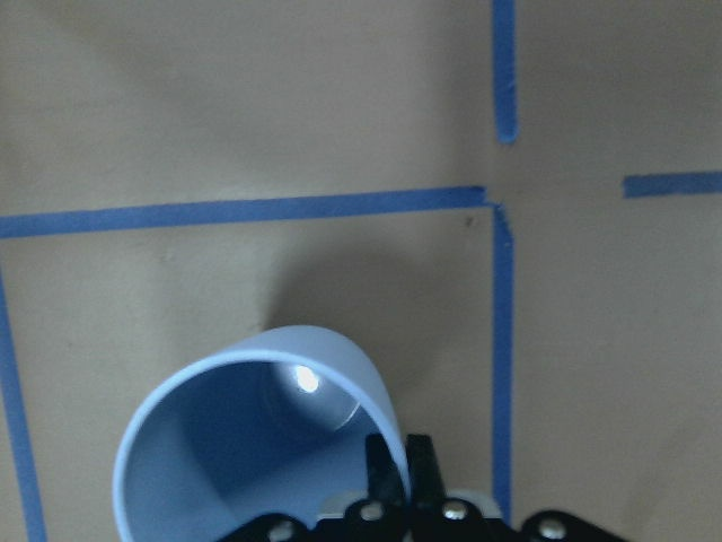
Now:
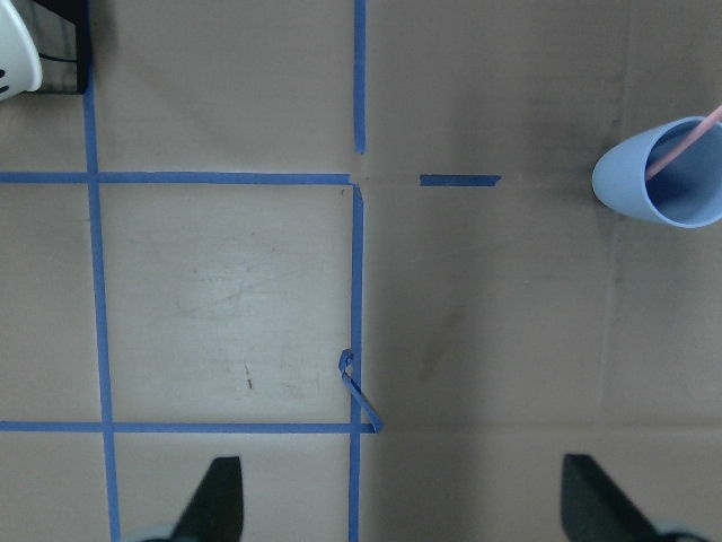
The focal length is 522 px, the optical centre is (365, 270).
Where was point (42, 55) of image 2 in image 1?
out of view
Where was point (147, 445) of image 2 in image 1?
out of view
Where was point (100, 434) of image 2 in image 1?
out of view
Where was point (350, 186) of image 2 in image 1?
[485, 210]
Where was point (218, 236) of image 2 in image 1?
[235, 323]
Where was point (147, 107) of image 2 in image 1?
[74, 82]
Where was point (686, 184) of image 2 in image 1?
out of view
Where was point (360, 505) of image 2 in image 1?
out of view
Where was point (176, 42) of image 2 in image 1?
out of view
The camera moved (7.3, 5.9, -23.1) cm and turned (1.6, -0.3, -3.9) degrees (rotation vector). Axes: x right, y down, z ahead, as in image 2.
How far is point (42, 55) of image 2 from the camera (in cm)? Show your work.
Same point in image 1: out of view, so can't triangulate
Depth ≈ 42.4 cm
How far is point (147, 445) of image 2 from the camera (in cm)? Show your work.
Same point in image 1: out of view, so can't triangulate
Depth ≈ 51.1 cm
